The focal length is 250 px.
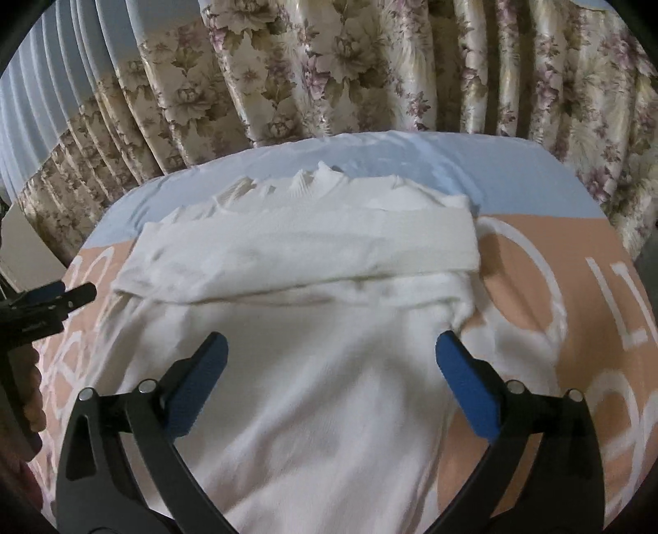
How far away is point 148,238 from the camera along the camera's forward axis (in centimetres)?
29.5

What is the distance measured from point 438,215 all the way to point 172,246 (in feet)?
0.975

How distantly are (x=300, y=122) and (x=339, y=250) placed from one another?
1.914 feet

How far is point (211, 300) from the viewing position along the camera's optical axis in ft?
0.704

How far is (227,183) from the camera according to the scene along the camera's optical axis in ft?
1.253

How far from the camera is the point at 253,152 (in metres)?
0.444

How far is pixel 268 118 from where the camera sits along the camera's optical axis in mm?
591

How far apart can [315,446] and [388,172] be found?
306 millimetres

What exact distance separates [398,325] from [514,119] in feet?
1.853

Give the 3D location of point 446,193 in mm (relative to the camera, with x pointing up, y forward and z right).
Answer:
(79, 260, 134)

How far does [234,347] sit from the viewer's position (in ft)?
0.589

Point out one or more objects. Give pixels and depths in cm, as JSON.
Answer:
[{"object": "bed cover", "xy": [534, 267], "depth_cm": 17.4}, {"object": "white knit sweater", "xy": [329, 329], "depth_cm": 17.7}]

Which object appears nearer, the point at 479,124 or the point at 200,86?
the point at 479,124

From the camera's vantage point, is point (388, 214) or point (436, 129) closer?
point (388, 214)

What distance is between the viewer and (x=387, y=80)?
0.471 m

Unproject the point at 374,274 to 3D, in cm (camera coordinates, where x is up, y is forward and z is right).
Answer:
(-0.8, 18.9, 3.4)

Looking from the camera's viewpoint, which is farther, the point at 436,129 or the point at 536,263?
the point at 436,129

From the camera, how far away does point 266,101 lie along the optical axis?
1.820 feet
